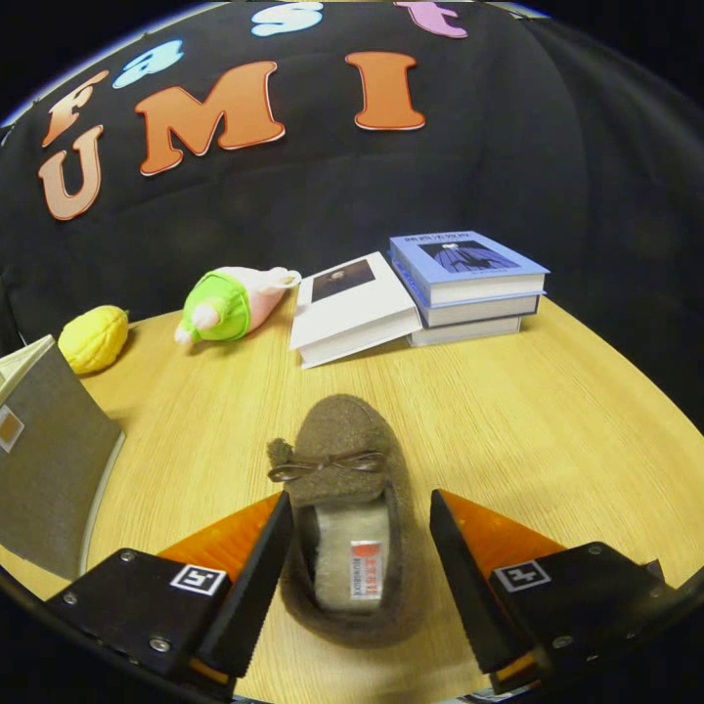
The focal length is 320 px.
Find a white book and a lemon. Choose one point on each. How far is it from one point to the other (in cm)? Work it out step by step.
White book: at (355, 304), depth ≈ 41.2 cm
Lemon: at (94, 333), depth ≈ 43.8 cm
Offset across the image ≈ 48.7 cm
Depth offset = 43.8 − 41.2 = 2.6 cm
Total distance = √(offset across the image² + depth offset²) = √(48.7² + 2.6²) = 48.8 cm
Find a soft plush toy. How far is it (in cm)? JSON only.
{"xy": [233, 299], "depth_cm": 41.7}
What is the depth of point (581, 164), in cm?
51.9
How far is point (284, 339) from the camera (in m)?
0.467
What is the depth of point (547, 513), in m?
0.184
